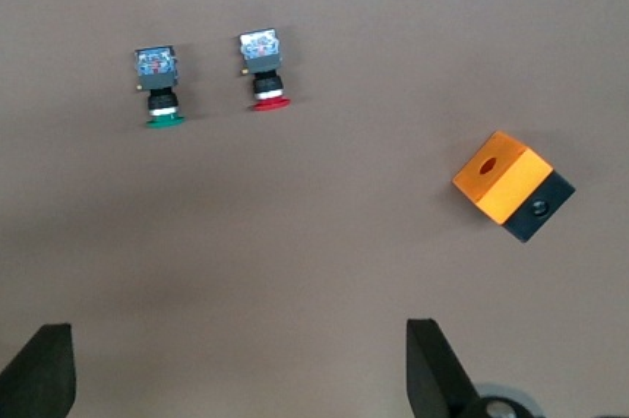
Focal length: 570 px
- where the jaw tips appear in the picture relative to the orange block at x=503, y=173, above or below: Below
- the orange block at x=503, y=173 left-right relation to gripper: Right
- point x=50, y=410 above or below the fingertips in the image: Below
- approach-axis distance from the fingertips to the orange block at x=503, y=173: 36.0 centimeters
